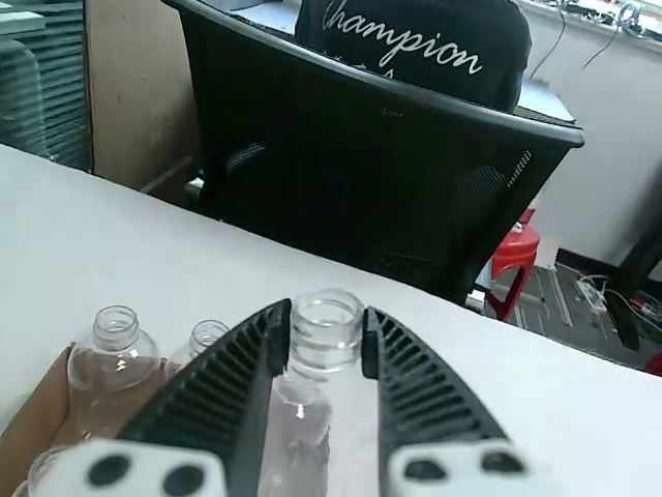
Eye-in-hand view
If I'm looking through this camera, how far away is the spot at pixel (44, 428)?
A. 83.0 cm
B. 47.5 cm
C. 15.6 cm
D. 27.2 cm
D.
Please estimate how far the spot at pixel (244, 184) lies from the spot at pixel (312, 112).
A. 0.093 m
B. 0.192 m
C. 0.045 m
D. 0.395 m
B.
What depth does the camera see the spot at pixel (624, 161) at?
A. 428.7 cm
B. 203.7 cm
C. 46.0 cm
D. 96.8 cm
B.
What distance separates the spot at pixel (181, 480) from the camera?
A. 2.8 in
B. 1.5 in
A.
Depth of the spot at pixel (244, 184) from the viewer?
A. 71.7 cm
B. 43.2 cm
A.
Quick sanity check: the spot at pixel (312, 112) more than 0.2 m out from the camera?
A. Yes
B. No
A.
